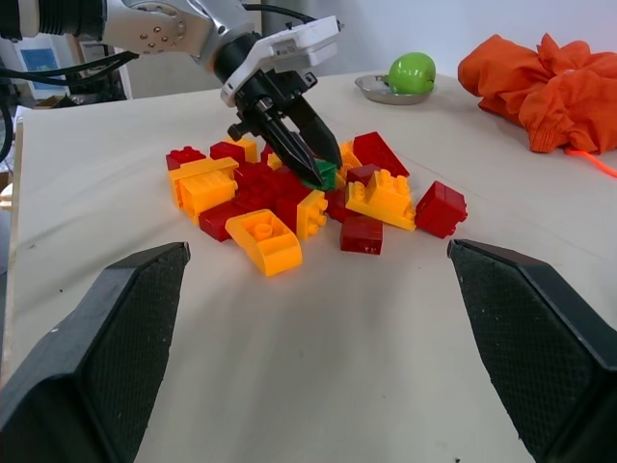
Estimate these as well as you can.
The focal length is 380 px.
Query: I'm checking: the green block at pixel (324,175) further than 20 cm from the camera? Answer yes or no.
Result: yes
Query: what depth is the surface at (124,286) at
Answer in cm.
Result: Close to 6.9 cm.
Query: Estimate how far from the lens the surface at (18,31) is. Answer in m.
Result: 0.252 m from the camera.
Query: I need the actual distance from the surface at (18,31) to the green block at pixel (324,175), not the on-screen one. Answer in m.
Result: 0.234 m
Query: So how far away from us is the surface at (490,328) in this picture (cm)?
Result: It's 8.3 cm away.
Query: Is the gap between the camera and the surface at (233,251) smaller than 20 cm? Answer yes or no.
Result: no
